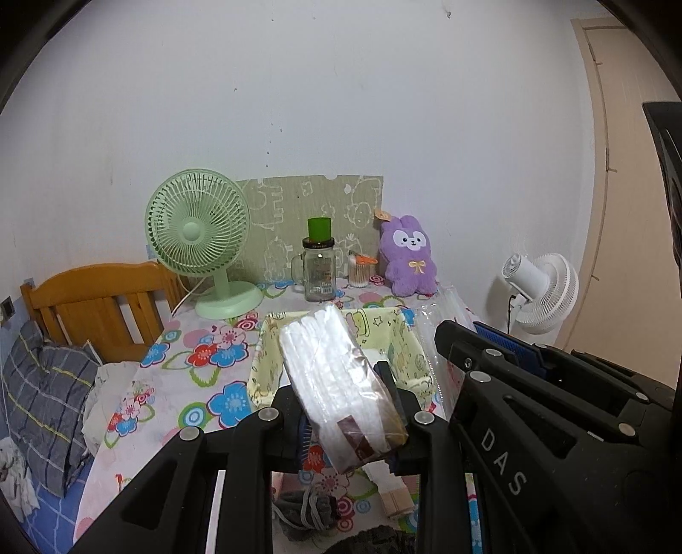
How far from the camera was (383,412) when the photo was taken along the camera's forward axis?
71 millimetres

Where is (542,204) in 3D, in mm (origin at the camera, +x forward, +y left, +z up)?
(752, -769, 362)

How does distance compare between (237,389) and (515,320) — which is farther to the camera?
(515,320)

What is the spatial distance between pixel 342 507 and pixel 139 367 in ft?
1.388

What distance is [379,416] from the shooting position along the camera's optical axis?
0.232ft

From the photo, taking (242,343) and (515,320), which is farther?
(515,320)

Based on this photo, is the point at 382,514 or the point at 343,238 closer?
the point at 382,514

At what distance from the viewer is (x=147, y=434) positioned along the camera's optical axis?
0.252 meters

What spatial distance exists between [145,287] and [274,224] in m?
0.427

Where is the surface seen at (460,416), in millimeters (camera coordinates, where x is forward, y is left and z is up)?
(67, -35, -35)

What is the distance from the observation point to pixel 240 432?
2.59 inches

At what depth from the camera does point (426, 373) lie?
0.864 feet

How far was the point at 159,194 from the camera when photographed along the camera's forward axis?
362mm

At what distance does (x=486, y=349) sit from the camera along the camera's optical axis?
0.095 m

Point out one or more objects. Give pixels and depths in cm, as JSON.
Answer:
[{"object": "yellow-green fabric bin", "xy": [397, 337], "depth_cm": 36.6}, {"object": "purple plush rabbit", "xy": [407, 258], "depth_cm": 62.1}, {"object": "green desk fan", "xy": [200, 239], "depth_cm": 41.4}, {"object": "white tissue pack", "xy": [341, 384], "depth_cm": 7.6}, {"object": "cotton-swab holder", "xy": [360, 273], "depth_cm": 66.7}]

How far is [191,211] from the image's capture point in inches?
15.29

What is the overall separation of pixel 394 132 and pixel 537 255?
76.1 cm

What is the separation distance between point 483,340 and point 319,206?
2.031ft
